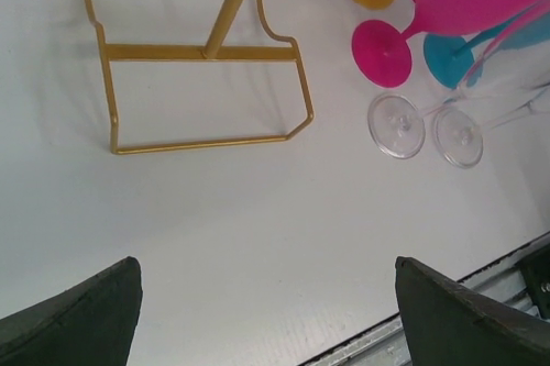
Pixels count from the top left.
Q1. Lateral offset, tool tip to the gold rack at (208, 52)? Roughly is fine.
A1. To line the gripper up with the gold rack, it needs to move 0.04 metres to the left.

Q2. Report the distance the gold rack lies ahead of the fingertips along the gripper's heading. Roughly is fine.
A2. Depth-wise, along the approach, the gold rack lies in front of the fingers by 0.20 metres.

